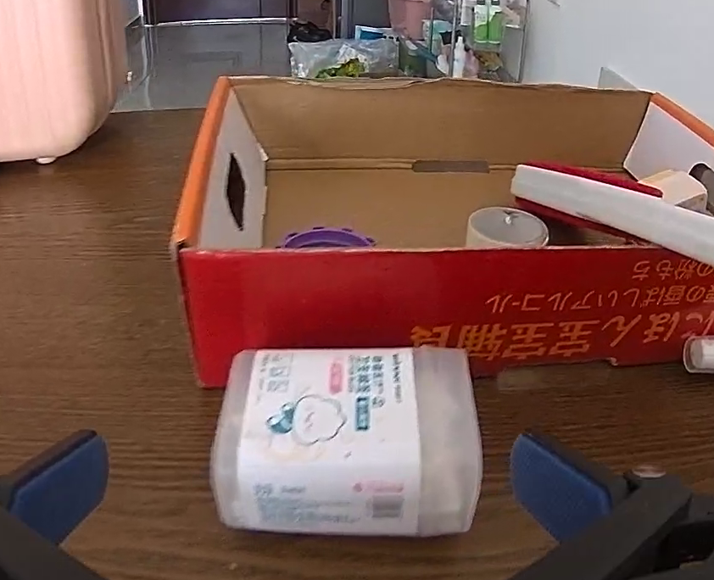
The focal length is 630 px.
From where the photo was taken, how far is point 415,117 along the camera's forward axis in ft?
1.417

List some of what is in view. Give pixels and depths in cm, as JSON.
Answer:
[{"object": "red cardboard box", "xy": [485, 309], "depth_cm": 24.7}]

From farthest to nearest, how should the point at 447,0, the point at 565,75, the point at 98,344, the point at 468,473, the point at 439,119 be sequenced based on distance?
the point at 447,0 > the point at 565,75 > the point at 439,119 > the point at 98,344 > the point at 468,473

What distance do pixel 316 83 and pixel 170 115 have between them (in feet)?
0.610

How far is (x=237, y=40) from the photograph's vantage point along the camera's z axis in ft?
12.668

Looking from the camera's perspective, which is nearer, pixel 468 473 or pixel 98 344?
pixel 468 473

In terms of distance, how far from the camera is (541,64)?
1.802 meters

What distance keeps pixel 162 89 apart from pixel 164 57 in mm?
641

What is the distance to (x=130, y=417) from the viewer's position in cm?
24.6

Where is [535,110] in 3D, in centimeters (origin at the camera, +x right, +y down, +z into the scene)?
(13.1, -12.9, 43.8)

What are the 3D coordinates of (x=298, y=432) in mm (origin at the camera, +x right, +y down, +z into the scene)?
(-18, 44, 191)

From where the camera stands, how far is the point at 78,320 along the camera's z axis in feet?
0.973

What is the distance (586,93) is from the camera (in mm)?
433

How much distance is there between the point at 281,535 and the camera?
0.206 meters

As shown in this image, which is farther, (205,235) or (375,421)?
(205,235)

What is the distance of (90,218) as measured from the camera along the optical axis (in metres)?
0.379

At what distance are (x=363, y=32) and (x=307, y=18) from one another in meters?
1.397

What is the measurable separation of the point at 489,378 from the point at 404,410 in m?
0.090
